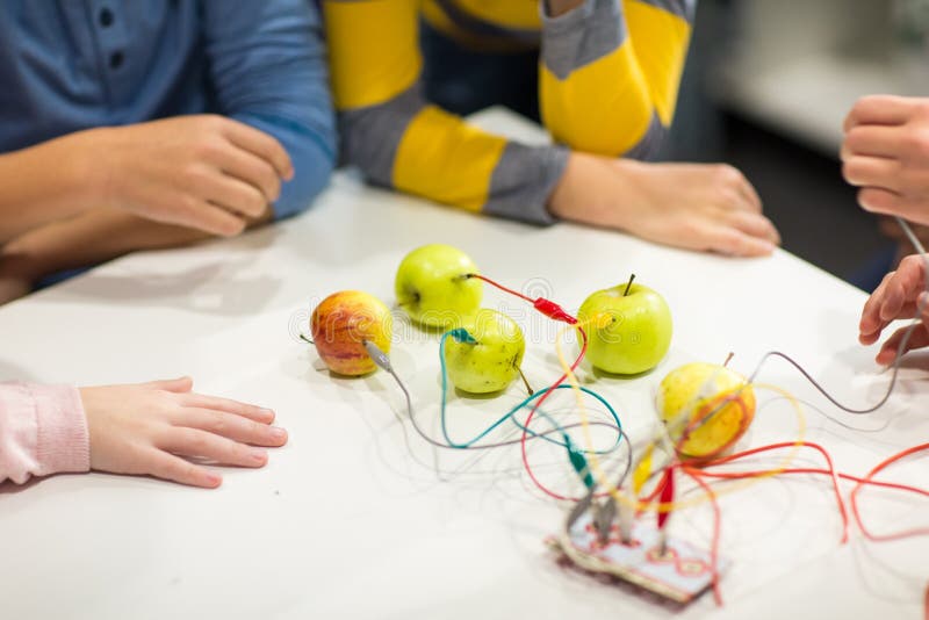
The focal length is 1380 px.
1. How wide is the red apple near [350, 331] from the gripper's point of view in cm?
Close to 6.1 centimetres.
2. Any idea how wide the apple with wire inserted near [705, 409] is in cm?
I'd estimate 6.5 centimetres.
